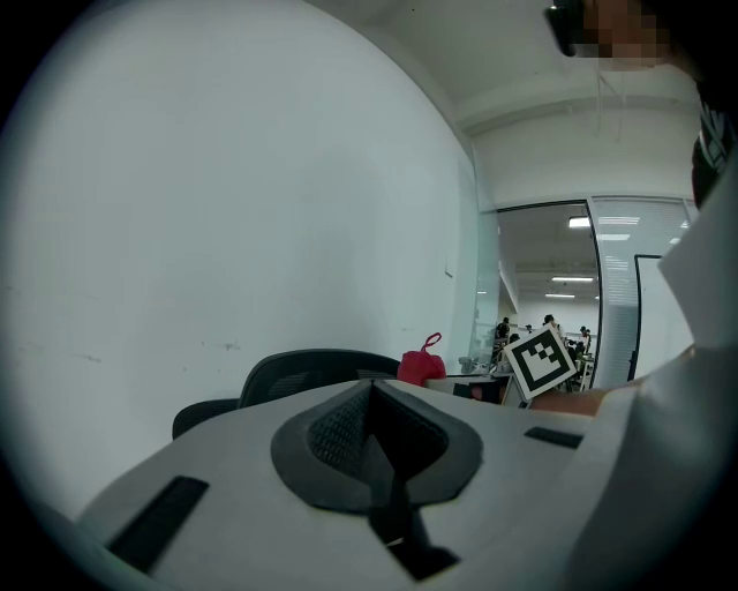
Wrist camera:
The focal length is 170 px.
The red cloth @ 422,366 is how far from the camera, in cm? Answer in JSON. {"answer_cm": 24.1}
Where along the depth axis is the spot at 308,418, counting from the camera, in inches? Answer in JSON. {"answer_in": 2.5}
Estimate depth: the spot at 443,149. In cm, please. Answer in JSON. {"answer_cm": 80.9}
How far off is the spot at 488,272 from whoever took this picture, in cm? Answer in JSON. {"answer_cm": 114.1}
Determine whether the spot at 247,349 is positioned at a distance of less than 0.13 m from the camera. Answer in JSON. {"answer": false}
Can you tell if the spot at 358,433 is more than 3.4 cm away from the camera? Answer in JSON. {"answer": true}
